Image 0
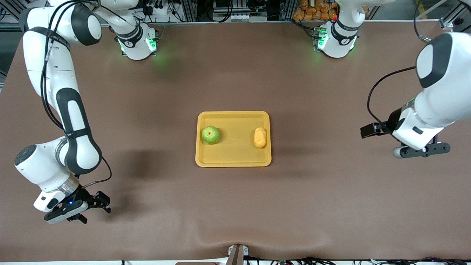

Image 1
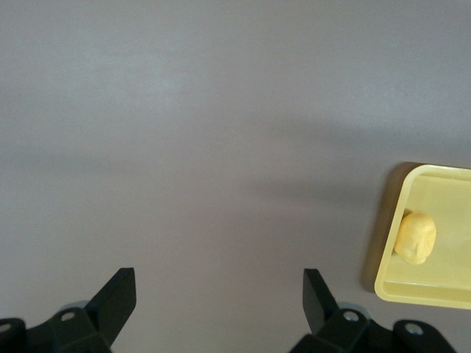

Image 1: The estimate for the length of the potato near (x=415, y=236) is 8.7 centimeters.
